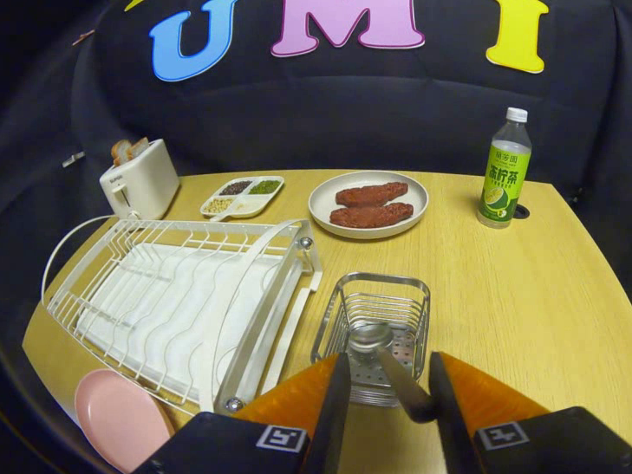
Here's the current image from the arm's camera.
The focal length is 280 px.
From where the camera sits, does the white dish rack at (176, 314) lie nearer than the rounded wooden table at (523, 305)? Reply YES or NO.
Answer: NO
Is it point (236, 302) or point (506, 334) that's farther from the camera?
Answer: point (236, 302)
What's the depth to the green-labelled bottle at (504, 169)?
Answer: 31.9 centimeters
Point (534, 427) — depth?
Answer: 4.6 centimeters
